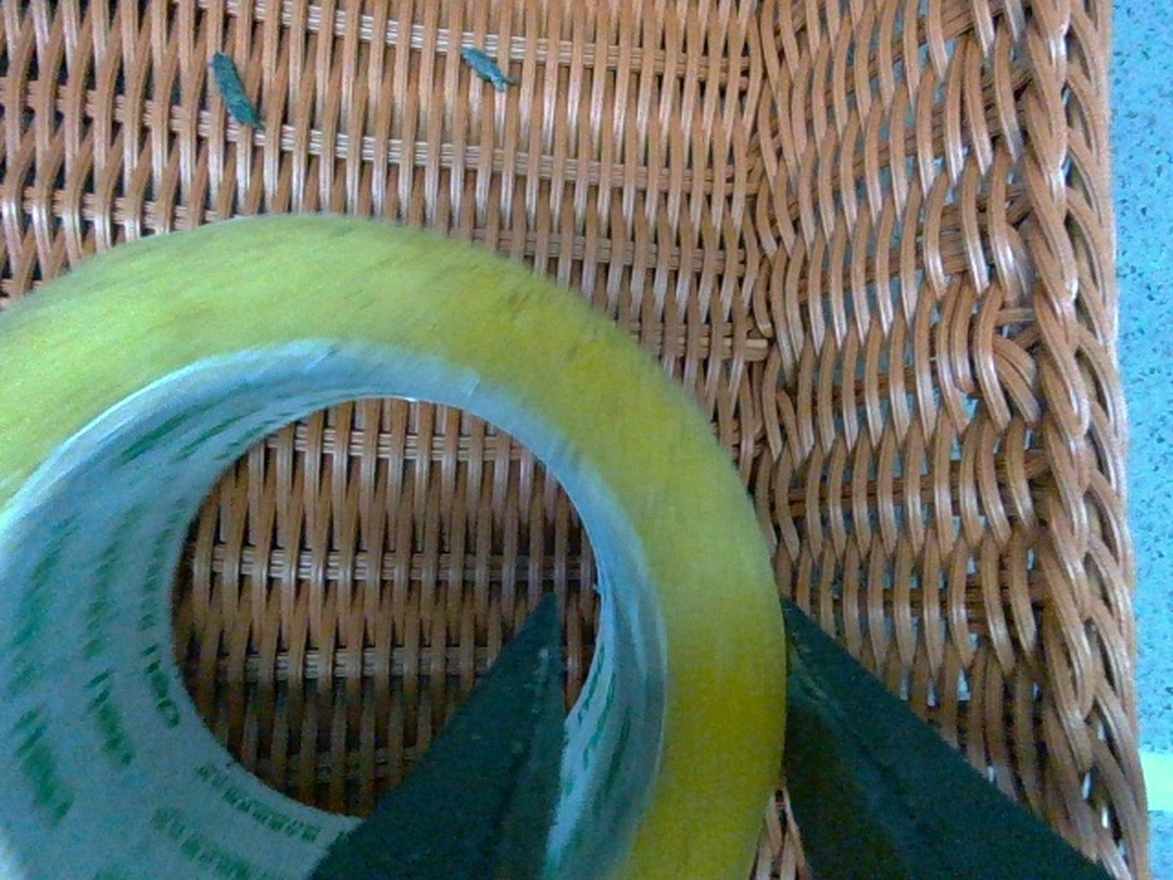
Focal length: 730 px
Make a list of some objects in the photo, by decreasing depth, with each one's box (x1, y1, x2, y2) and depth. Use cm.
green plastic scrap: [462, 46, 517, 92], 15.3 cm
green plastic scrap: [211, 53, 264, 130], 14.3 cm
brown wicker basket: [0, 0, 1149, 878], 13.2 cm

